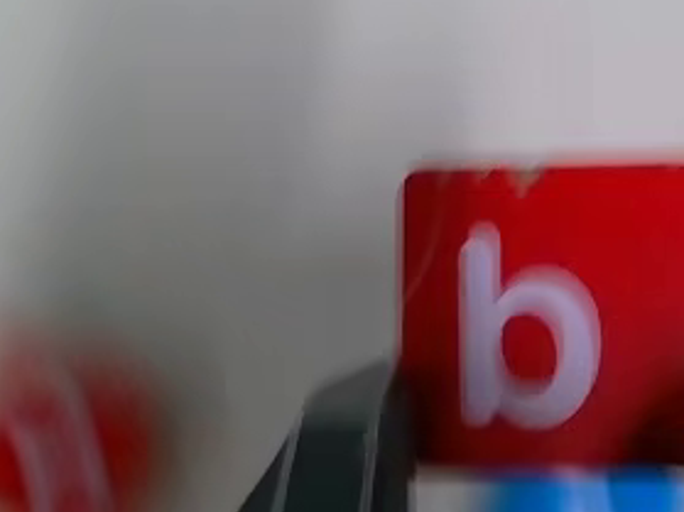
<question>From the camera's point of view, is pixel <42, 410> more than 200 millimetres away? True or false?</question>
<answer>false</answer>
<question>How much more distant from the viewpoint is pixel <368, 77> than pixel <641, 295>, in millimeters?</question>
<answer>113</answer>
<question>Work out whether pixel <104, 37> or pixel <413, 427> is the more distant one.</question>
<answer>pixel <104, 37></answer>
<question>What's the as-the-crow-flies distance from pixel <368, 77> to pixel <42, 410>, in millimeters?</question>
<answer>92</answer>
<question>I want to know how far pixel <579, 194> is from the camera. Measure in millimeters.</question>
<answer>95</answer>
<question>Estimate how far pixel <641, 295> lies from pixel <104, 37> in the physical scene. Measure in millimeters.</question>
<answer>155</answer>
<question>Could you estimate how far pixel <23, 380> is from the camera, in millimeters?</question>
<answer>184</answer>
